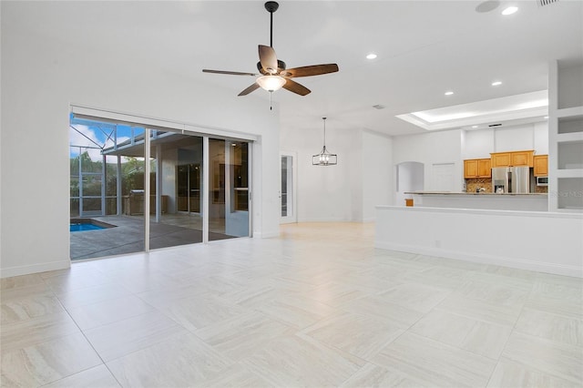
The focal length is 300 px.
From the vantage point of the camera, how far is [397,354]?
1967mm

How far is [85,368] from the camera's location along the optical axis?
1.83 meters

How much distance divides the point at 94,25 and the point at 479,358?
5.00 meters

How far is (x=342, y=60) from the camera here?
15.2 feet

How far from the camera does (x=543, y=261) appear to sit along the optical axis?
3.93 m

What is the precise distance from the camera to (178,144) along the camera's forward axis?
5.71 meters

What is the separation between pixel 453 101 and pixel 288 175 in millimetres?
5109

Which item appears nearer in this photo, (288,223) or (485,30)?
(485,30)

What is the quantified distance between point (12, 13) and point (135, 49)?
1272mm

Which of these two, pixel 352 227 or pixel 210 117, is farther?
pixel 352 227

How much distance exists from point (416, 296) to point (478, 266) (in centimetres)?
179

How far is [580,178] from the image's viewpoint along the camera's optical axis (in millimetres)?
4695

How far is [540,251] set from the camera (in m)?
3.95

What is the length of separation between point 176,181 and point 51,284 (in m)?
2.60

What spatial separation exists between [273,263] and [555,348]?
3.12 meters

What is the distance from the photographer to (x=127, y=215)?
508 cm

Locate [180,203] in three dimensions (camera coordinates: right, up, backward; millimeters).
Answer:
(-2087, -180, -5734)

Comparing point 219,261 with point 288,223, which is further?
point 288,223

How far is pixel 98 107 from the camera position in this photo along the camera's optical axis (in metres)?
4.38

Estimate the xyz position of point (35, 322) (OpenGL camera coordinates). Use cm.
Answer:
(-207, -104, -246)

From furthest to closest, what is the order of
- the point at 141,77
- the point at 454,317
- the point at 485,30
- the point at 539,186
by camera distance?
the point at 539,186 → the point at 141,77 → the point at 485,30 → the point at 454,317

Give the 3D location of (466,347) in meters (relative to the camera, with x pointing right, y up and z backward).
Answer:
(1.18, -1.03, -2.04)

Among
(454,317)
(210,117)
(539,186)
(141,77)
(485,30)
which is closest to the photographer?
(454,317)
